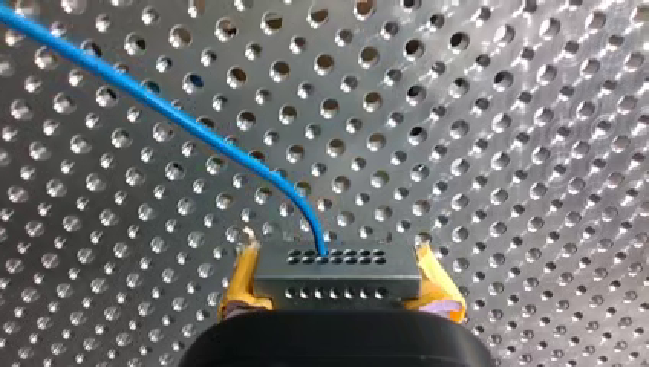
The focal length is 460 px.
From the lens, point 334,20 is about 20.0 cm away.
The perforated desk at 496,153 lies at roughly 23.6 cm from the camera.
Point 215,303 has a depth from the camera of 26.7 cm.
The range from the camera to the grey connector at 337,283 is 11.2 cm.
